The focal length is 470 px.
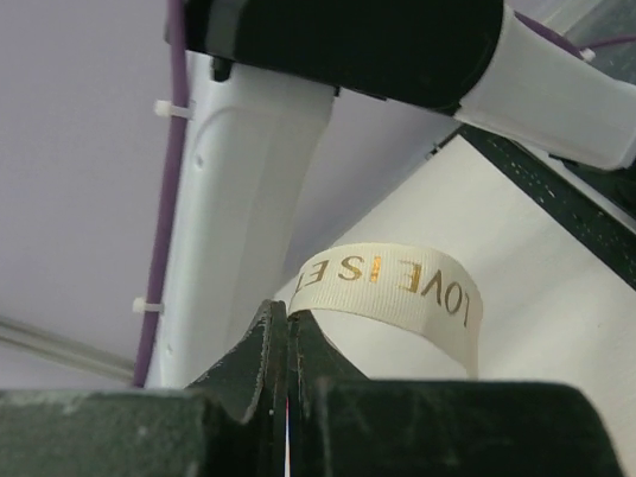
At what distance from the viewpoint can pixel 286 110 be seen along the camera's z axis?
0.183 meters

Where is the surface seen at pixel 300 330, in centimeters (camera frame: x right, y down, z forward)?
(-0.4, 2.3, 11.5)

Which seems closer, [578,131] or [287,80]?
[287,80]

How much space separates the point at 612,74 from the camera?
0.550 m

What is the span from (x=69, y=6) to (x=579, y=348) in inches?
23.82

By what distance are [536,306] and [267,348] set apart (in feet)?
1.464

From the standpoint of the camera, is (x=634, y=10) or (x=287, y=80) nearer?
(x=287, y=80)

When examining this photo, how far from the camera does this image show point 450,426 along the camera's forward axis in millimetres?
33

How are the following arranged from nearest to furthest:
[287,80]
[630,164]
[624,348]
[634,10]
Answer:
[287,80]
[630,164]
[624,348]
[634,10]

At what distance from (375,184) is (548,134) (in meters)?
0.468

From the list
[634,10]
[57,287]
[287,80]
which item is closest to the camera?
[287,80]

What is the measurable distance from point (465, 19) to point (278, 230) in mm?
115

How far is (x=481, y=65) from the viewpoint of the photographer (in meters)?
0.205

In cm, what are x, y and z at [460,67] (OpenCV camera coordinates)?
(5.9, -7.1, 19.9)

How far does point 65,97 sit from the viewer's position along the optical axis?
1.731 feet

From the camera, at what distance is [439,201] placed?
0.624 metres

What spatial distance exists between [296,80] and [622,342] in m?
0.397

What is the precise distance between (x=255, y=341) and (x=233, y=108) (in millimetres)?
102

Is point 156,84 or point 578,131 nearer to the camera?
point 578,131

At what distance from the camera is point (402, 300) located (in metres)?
0.131

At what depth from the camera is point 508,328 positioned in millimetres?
486

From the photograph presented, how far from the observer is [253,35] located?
0.157 m

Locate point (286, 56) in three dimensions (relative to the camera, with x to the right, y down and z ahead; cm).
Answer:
(-1.1, -6.3, 16.4)
